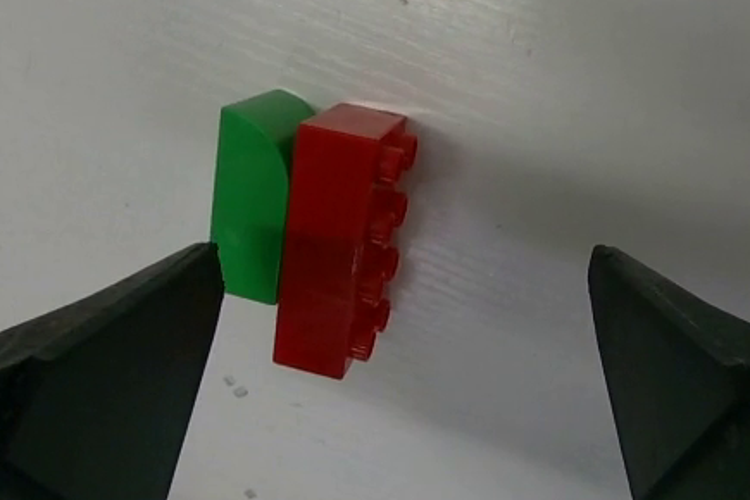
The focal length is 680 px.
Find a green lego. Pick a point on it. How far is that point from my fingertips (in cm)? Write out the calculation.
Where the fingertips would meet: at (402, 263), depth ≈ 14.9 cm
Green lego: at (259, 128), depth ≈ 15.6 cm
Forward = object depth - fingertip depth = 15.6 - 14.9 = 0.7 cm
Right of the fingertips ≈ -3.3 cm
Down from the fingertips ≈ -3.0 cm
Distance = √(forward² + right² + down²) = √(0.7² + (-3.3)² + (-3.0)²) = 4.5 cm
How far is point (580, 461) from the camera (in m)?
0.20
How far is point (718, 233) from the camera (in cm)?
17.1
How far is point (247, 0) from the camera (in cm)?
18.0
